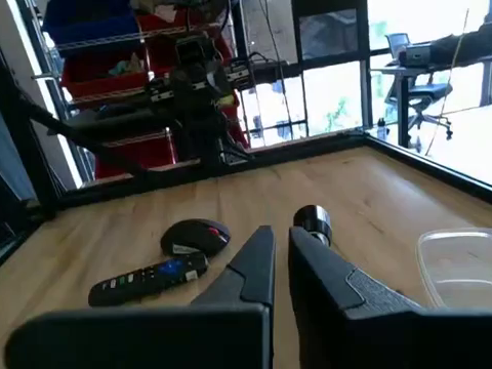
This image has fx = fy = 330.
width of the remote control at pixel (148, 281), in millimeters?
approx. 31 mm
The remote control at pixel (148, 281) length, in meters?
approx. 0.138 m
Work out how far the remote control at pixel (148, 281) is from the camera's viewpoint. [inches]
approx. 15.1 in
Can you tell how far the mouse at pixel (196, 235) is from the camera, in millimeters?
approx. 451 mm
